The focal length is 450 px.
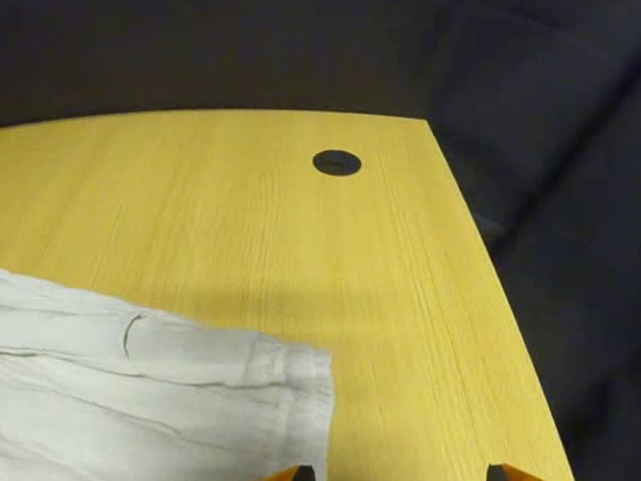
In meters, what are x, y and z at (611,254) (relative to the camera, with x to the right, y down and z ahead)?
(0.427, 0.013, 0.540)

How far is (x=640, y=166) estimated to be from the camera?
49.7 cm

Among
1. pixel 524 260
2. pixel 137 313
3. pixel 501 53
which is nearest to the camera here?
pixel 137 313

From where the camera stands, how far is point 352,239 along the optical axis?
1.376 ft

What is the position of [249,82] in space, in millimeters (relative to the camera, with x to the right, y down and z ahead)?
(-93, -221, 503)

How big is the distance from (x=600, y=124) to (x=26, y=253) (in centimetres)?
74.7

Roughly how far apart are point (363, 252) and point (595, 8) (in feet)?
1.41

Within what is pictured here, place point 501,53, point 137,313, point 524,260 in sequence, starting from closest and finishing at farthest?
point 137,313
point 501,53
point 524,260

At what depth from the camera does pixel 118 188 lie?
43.9 cm

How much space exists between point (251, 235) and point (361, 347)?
6.32 inches

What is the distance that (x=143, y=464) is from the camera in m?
0.22

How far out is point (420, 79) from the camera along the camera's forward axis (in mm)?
502

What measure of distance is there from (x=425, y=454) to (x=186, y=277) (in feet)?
0.80

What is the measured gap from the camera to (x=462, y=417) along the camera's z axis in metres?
0.28

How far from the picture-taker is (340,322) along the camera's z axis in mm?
339

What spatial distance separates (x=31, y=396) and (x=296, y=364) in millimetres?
204

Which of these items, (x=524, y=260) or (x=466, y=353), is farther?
(x=524, y=260)

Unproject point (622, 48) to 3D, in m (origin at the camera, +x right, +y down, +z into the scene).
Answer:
(0.371, -0.304, 0.415)

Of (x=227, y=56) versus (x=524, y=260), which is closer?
(x=227, y=56)

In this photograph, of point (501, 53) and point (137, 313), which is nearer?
point (137, 313)

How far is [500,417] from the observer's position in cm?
28.2

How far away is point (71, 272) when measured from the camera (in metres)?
0.34

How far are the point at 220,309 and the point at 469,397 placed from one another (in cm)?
20.8
